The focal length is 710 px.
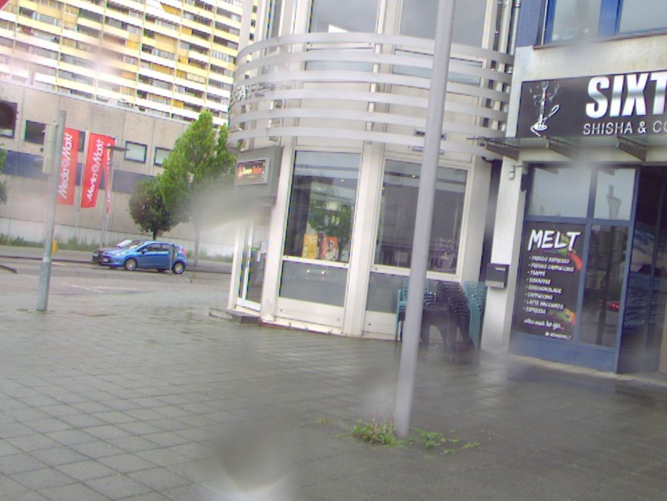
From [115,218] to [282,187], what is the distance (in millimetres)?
47986

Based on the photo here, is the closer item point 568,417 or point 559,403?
point 568,417

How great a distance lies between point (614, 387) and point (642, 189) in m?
3.03

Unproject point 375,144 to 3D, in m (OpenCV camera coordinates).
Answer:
(0.75, -1.78, 12.49)

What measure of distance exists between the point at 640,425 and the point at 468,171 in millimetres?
6539

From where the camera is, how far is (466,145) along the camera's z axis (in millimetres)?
12186

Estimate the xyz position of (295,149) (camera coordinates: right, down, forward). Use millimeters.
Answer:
(-675, -1792, 13400)

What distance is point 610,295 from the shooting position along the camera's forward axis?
10489 mm

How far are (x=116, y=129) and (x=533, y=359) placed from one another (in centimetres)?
5236

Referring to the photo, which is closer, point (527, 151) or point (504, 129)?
point (527, 151)

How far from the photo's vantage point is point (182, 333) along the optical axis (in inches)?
443

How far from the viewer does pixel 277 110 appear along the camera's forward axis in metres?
13.2

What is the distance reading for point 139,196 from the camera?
55.2m

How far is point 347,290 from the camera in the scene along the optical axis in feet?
41.2

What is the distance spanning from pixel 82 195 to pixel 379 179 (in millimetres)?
42373

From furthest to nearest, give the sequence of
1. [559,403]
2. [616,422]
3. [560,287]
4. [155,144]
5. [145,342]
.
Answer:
[155,144]
[560,287]
[145,342]
[559,403]
[616,422]

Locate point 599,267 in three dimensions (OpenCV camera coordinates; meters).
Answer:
(4.07, 0.25, 10.49)

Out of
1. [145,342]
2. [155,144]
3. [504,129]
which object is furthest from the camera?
[155,144]

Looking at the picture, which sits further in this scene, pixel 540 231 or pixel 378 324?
pixel 378 324

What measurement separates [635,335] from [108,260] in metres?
27.2

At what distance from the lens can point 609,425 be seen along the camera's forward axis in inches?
261

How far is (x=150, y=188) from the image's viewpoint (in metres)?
55.4

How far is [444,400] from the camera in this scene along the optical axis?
728 cm
